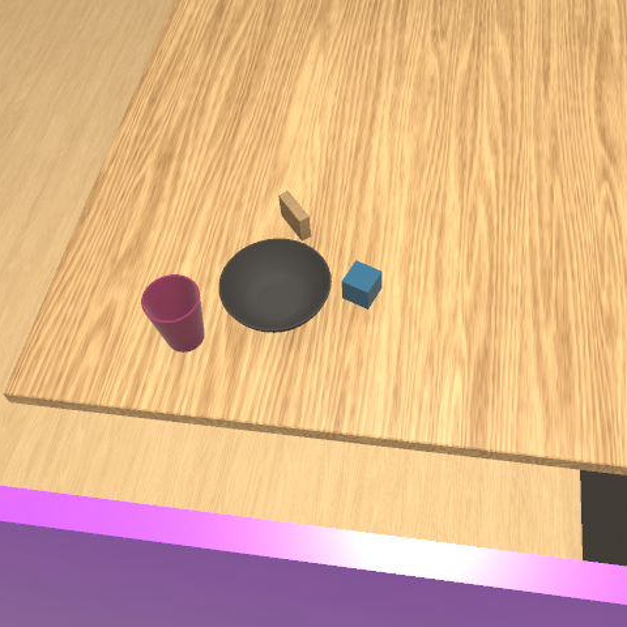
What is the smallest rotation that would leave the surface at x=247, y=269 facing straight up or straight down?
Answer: 52°.
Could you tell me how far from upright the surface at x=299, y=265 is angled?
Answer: 42°.
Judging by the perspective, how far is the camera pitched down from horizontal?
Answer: 57°.
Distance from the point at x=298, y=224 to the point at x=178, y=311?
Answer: 23 cm.
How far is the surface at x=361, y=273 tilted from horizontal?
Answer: 0°.
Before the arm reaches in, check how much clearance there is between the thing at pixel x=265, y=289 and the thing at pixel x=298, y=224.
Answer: 4 cm.
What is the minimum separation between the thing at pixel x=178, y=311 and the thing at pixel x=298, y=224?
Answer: 20 cm.
